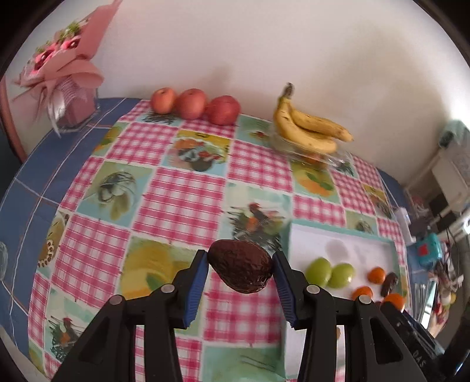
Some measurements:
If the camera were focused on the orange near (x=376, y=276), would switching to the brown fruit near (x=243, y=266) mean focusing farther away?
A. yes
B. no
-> B
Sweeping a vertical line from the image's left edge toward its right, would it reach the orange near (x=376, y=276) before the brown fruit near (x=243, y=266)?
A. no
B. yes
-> A
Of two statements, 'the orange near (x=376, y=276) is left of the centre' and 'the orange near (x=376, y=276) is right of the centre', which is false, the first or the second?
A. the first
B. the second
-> A
